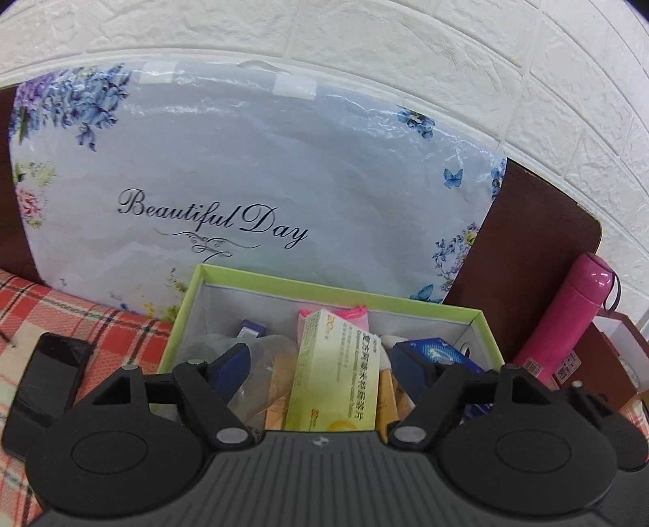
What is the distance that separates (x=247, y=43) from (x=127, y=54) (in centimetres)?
10.8

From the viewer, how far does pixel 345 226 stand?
0.245 m

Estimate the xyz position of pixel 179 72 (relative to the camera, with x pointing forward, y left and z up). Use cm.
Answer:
(16.7, 10.3, 14.8)

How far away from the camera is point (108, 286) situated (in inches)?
10.88

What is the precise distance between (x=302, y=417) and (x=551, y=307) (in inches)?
13.04

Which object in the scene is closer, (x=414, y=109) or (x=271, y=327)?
(x=414, y=109)

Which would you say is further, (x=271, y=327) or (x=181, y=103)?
(x=271, y=327)

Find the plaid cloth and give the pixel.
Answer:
(61, 312)

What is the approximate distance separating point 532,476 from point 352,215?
220mm

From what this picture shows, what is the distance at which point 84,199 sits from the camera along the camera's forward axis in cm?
21.2

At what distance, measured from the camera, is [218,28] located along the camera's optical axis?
16.5cm

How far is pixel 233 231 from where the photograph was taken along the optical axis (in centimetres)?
24.4

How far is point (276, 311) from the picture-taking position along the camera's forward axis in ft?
0.880

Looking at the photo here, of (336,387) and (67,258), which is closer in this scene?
(336,387)

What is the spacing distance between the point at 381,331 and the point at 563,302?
0.767 feet

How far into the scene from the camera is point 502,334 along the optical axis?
338 mm

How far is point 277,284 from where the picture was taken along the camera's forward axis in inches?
9.98

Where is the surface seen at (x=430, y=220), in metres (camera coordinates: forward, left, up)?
(0.244, -0.095, 0.046)
